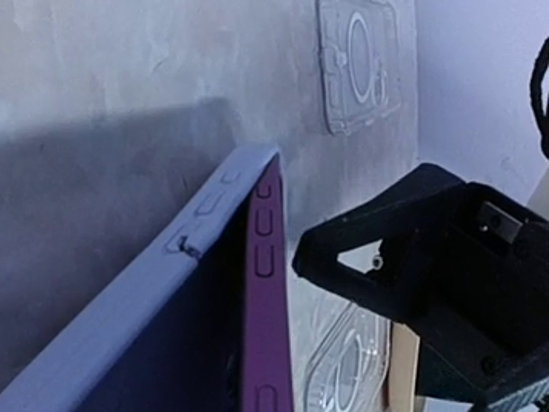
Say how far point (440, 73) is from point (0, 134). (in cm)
It's about 61.8 cm.
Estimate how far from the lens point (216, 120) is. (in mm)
Approximately 159 mm.
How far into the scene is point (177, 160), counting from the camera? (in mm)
It's 140 mm away.
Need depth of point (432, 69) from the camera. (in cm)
63.4 cm.
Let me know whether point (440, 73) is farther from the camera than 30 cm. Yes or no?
yes
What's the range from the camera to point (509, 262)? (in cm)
I'd estimate 19.4 cm.
